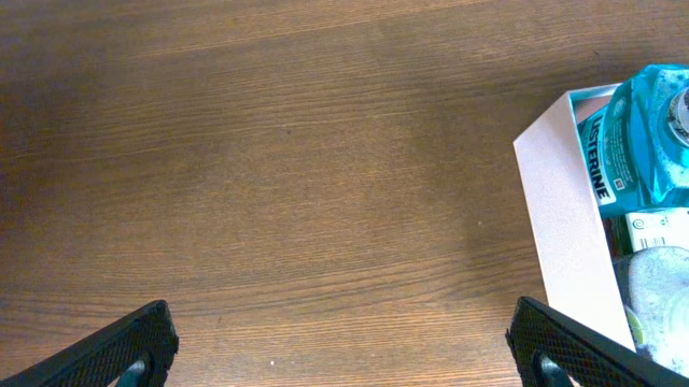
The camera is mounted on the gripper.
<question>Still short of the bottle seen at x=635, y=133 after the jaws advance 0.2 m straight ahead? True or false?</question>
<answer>false</answer>
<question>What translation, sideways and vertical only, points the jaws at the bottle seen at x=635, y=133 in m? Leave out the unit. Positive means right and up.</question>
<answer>(0.151, 0.021)</answer>
